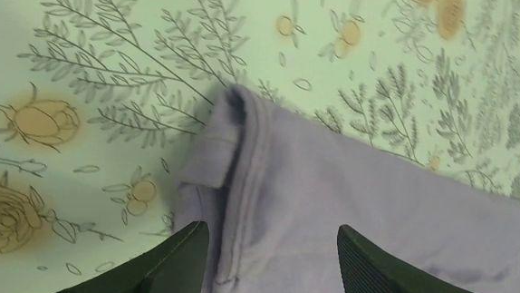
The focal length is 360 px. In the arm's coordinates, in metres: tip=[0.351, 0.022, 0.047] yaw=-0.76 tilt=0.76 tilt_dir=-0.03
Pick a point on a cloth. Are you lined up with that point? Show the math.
Cloth: pixel (273, 180)
Where the gripper would land if lowered straight down: (237, 209)
Offset right in the picture ≈ 0.020 m
Offset up in the picture ≈ 0.009 m
Picture right, in the arm's axes = (cos(yaw), sin(yaw)) = (cos(-0.76), sin(-0.76)) = (0.725, -0.689)
Picture up, in the arm's axes = (-sin(yaw), cos(yaw)) = (0.689, 0.725)
Move = offset right × picture right + offset up × picture up = 0.020 × (0.725, -0.689) + 0.009 × (0.689, 0.725) = (0.021, -0.007) m
Target = tip + move = (0.351, 0.022) + (0.021, -0.007) = (0.372, 0.015) m
Distance to move = √(0.021² + (-0.007)²) = 0.022 m
Lined up (within 0.02 m)? 0.022 ≥ 0.02, so no
